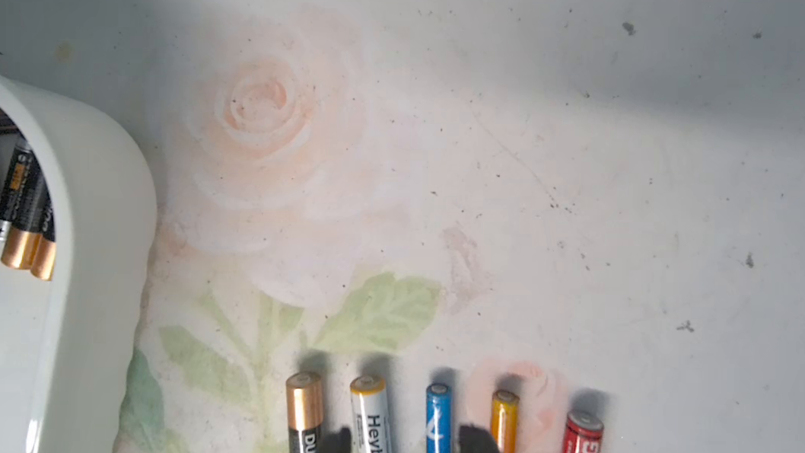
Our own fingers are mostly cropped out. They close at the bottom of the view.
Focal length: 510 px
1. Which way to the red battery seen at (586, 429) from the tool tip, left or right?
right
2. How far is the black-and-copper battery seen at (302, 387) from the end of the gripper fingers (inches)?
roughly 4.5 in
3. what sideways move puts the gripper in line with the black-and-gold battery seen at (23, 239) (inches)?
left 5.9 in
4. What's the camera's distance to the black-and-gold battery seen at (23, 239) (inches)?
roughly 8.1 in
5. I need the distance from the fingertips to the copper-ended battery seen at (504, 400). Use inches.
roughly 4.5 in
6. Tell me the distance from the camera to the red battery seen at (586, 429). Use inches.
roughly 7.4 in
